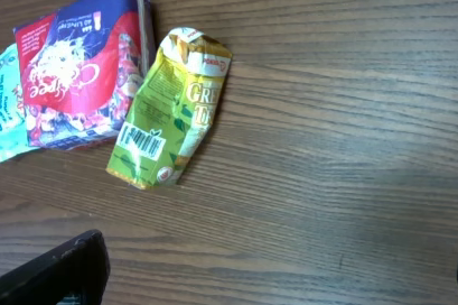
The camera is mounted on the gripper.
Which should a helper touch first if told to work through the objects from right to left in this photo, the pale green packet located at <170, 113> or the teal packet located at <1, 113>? The pale green packet
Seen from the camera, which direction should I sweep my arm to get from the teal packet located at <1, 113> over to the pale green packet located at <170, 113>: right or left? Right
